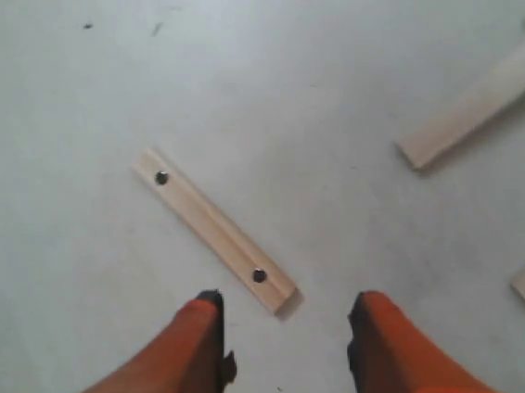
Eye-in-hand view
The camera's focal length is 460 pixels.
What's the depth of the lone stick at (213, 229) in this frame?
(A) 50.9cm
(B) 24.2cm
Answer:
B
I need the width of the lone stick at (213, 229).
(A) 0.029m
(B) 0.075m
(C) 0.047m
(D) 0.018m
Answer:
D
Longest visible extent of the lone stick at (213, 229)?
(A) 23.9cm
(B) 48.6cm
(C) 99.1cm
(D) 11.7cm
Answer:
D
